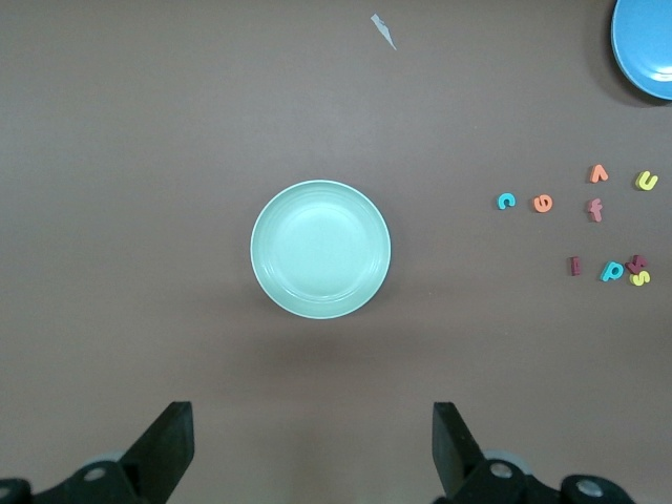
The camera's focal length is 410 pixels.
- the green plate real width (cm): 20
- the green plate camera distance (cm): 59
